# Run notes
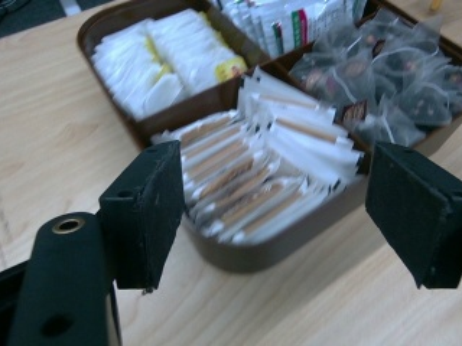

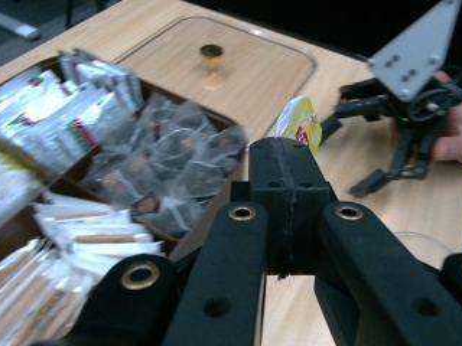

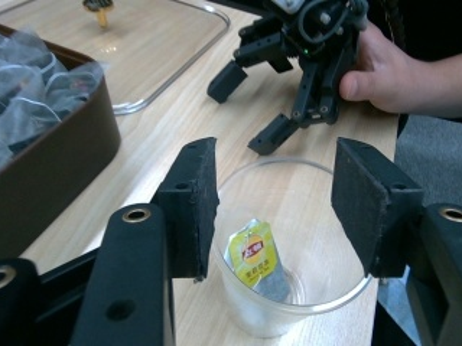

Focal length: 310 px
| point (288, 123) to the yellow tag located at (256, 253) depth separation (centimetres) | 8 |
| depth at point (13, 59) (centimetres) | 23 |
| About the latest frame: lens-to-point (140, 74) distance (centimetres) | 34 |
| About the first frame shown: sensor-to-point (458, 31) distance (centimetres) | 34 |
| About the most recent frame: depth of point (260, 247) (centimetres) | 17 |
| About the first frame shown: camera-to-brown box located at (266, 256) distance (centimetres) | 19 |
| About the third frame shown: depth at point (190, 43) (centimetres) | 38 |
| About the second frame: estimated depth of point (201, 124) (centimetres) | 30 |
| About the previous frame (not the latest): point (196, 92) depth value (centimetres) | 42 |
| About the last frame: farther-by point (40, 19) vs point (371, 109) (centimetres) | 6 |
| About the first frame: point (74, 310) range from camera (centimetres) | 5 |
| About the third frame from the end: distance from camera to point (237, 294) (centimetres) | 21 |
